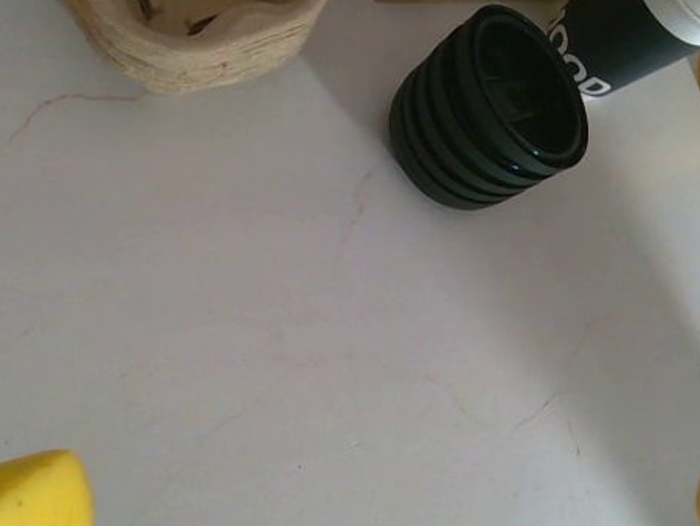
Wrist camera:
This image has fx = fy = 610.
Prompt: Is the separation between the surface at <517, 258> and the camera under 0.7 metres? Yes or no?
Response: yes

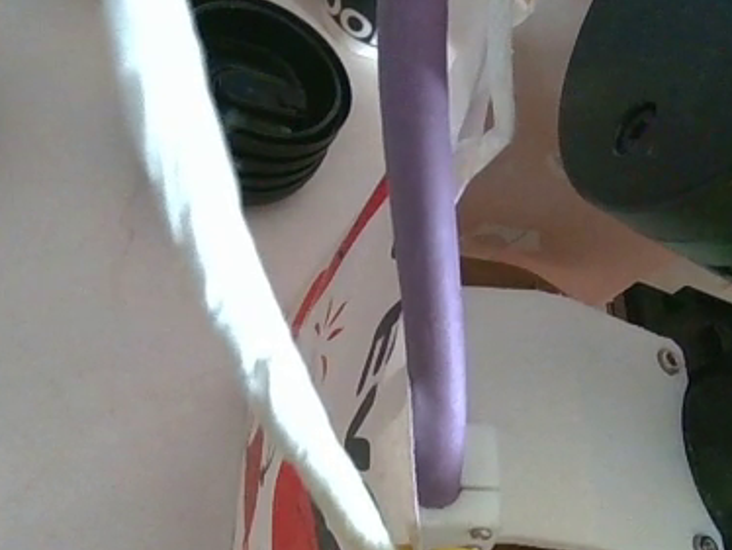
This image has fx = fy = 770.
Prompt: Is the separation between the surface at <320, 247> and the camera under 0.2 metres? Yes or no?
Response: no

